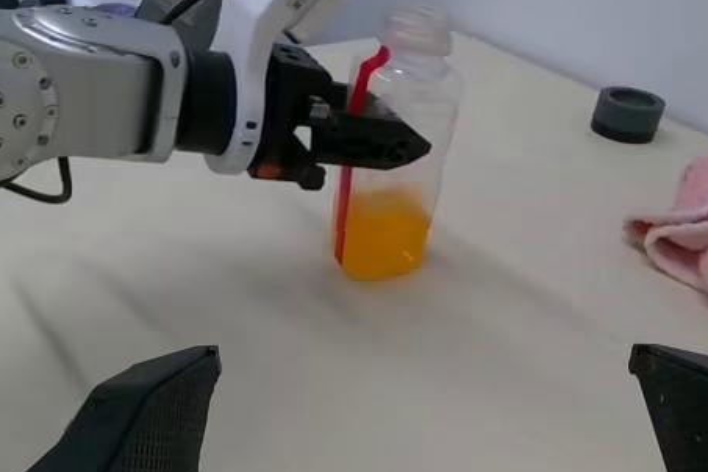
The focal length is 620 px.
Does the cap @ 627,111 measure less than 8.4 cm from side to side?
Yes
